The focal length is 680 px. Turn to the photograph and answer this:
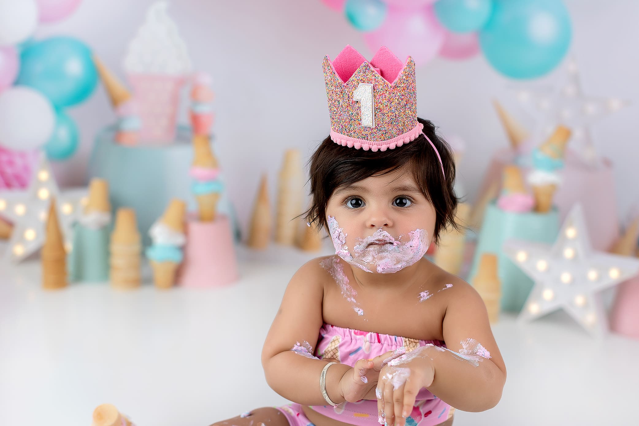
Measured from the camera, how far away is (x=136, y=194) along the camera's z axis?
1.88 metres

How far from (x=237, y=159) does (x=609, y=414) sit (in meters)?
1.42

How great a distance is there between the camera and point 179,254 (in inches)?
68.3

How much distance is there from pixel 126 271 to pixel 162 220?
16cm

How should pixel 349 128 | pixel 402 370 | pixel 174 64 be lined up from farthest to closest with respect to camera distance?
pixel 174 64 > pixel 349 128 > pixel 402 370

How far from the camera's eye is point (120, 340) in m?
1.47

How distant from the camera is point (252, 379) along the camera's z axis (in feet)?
4.40

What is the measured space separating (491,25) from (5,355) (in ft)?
4.31

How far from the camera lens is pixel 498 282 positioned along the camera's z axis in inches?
62.2

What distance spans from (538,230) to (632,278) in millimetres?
235

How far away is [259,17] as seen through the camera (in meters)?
2.18

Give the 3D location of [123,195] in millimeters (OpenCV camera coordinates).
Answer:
(-542, -47, 1892)

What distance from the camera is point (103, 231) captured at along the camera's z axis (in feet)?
5.77

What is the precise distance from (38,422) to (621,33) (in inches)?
72.5

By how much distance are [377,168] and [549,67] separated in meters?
0.96

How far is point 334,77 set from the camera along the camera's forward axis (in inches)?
35.3

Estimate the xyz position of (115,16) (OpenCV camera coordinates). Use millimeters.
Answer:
(-621, -599, 2086)

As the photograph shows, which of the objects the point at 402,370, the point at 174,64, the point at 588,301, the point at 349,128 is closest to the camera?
the point at 402,370

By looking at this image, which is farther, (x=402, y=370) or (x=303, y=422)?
(x=303, y=422)

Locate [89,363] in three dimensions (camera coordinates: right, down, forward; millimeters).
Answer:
(-459, 300, 1363)

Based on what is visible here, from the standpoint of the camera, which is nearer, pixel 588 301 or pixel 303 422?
pixel 303 422

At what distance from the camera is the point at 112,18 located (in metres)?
2.08
